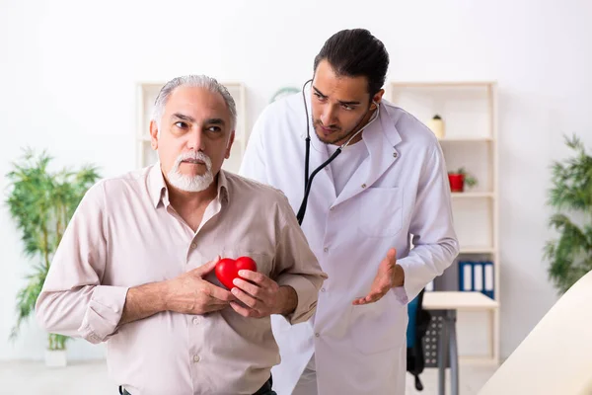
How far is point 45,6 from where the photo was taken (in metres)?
5.78

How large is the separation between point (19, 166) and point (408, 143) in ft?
14.1

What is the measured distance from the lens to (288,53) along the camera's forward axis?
5801 mm

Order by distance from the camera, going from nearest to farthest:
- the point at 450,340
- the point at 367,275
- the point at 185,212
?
the point at 185,212 → the point at 367,275 → the point at 450,340

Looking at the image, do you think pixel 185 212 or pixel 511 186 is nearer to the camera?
pixel 185 212

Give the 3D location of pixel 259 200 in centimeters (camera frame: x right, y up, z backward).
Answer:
(-8, -1, -170)

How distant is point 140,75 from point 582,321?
4593mm

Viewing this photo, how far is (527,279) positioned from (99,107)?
3.64m

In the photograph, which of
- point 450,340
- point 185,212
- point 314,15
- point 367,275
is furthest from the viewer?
point 314,15

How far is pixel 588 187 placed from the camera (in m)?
5.49

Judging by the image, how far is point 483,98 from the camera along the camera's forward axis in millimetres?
5863

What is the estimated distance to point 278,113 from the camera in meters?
2.24

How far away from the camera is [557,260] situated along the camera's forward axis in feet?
18.3

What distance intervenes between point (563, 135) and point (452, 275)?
4.66ft

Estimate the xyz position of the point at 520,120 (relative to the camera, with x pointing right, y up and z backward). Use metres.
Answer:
(1.76, 0.60, -5.86)

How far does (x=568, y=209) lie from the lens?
584cm

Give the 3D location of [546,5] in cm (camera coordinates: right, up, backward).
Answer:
(196, 150, -582)

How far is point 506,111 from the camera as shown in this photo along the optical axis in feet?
19.2

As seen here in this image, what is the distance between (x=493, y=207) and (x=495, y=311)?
2.62 feet

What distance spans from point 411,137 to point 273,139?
0.41m

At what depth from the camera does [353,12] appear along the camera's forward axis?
5.82 meters

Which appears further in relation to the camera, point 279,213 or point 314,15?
point 314,15

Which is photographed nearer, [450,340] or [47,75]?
[450,340]
